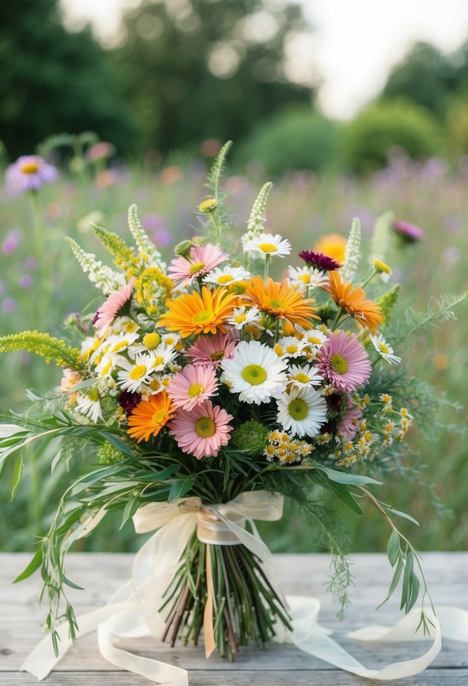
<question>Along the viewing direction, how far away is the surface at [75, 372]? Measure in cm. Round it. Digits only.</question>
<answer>111</answer>
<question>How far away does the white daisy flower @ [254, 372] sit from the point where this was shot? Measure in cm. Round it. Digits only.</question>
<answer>100</answer>
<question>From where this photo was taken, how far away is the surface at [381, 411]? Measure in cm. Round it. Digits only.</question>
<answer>107</answer>
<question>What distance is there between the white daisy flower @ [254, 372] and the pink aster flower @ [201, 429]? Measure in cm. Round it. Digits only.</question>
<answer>8</answer>
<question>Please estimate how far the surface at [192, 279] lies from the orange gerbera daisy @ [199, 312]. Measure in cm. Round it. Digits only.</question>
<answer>5</answer>
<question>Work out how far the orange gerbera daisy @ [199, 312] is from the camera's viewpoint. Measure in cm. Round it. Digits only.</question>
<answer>103</answer>
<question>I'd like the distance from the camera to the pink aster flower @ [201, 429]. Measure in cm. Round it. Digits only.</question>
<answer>102</answer>
